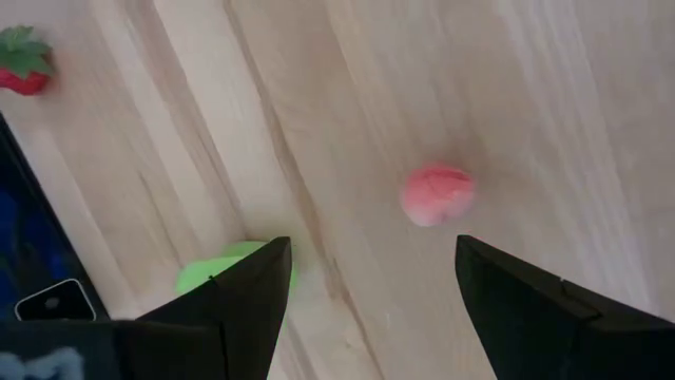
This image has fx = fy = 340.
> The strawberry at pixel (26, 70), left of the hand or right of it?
In the photo, the strawberry at pixel (26, 70) is found to the left of the gripper.
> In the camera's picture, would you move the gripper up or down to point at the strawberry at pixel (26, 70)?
In image space, the end effector points at the strawberry at pixel (26, 70) after moving up.
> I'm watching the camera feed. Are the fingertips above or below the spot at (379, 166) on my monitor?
The fingertips appear below the spot at (379, 166) in the photo.
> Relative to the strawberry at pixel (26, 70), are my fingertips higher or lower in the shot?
The fingertips are lower in the shot.
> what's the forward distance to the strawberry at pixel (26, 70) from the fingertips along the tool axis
Along where the gripper points, the separation between its tips and the strawberry at pixel (26, 70) is 137 mm.
